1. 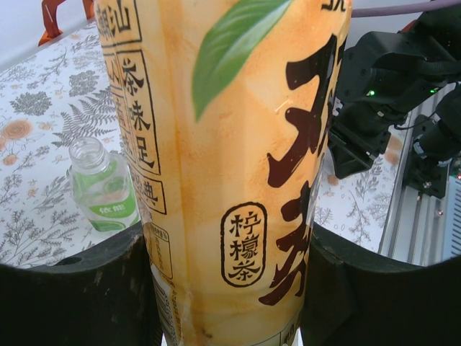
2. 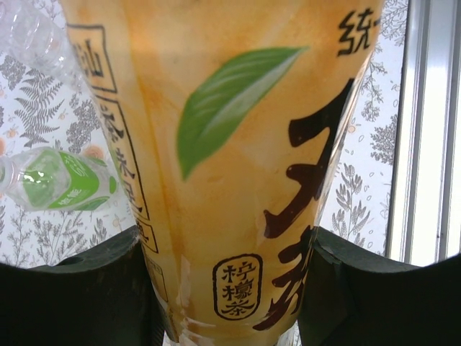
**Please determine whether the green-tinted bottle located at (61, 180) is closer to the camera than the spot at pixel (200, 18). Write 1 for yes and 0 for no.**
0

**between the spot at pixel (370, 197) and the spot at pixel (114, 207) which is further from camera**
The spot at pixel (114, 207)

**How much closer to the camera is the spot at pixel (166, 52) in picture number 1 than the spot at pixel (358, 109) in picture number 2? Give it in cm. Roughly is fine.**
26 cm

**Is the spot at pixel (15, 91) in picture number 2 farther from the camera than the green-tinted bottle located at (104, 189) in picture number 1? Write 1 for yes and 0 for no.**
1

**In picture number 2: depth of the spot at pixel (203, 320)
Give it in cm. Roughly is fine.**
9 cm

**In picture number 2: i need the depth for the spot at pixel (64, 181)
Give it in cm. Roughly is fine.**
28 cm

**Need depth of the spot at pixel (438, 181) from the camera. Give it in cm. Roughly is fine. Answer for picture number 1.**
49 cm

